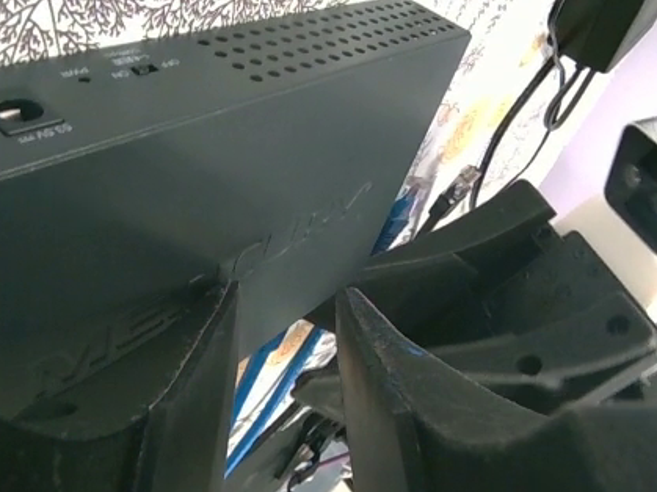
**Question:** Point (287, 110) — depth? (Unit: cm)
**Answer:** 12.2cm or so.

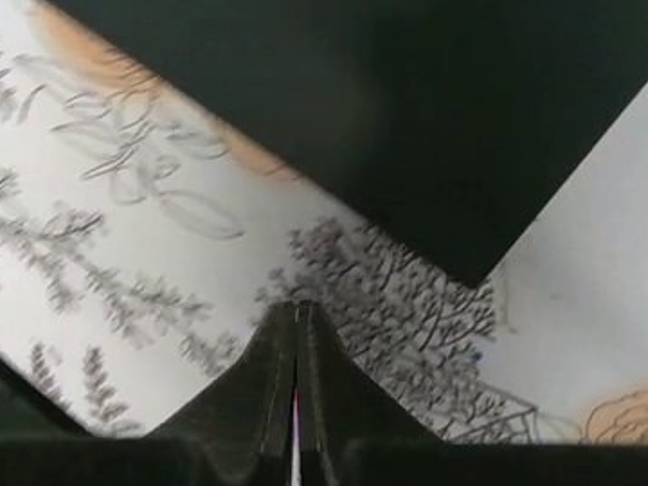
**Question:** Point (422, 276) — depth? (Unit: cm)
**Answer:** 14.3cm or so.

